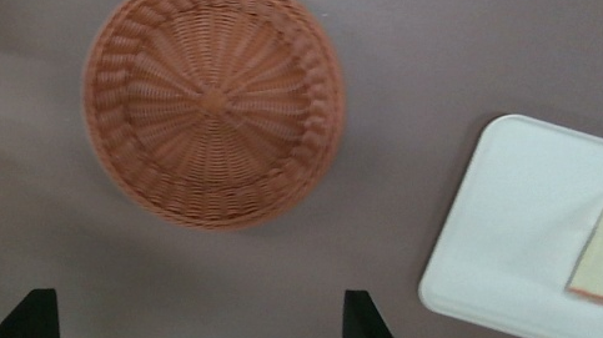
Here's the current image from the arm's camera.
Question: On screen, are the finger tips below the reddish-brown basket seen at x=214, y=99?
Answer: yes

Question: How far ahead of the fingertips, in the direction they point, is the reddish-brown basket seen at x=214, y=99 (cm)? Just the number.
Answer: 42.6

